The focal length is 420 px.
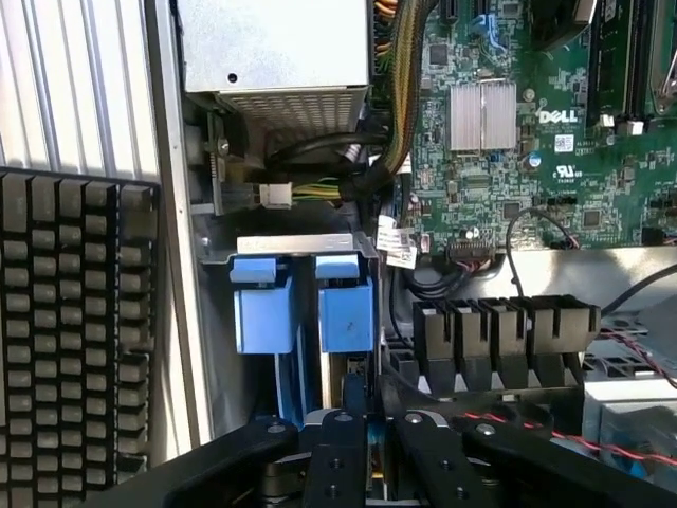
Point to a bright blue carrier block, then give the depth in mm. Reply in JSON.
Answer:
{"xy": [345, 309], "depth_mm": 165}

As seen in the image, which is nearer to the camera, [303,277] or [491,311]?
[303,277]

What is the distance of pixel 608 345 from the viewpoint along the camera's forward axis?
0.906ft

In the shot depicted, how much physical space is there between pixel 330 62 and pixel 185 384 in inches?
4.99

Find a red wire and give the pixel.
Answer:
(588, 443)

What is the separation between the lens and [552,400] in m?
0.233

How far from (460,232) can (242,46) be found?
207 mm

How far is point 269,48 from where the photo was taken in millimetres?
140

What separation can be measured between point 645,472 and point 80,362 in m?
0.351

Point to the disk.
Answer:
(355, 376)

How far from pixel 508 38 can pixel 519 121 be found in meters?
0.055

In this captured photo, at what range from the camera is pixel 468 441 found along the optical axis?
3.82 inches

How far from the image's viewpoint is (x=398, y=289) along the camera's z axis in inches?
12.22

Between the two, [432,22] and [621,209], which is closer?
[432,22]

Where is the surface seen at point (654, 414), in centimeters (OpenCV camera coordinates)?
(14.7, 7.2, 19.2)

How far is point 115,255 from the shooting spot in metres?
0.290

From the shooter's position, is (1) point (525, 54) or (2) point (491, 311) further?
(1) point (525, 54)

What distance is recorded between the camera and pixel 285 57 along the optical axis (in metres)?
0.140

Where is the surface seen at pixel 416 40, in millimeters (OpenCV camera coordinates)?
(38, -106, 201)

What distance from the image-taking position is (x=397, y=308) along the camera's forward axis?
31.4cm
